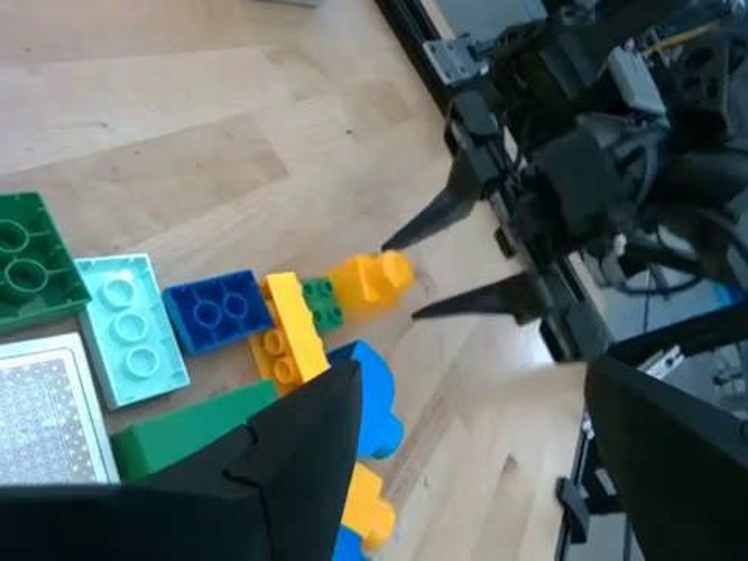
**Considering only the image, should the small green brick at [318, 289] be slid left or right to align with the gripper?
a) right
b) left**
a) right

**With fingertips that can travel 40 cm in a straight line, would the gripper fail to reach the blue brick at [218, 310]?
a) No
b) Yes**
a) No

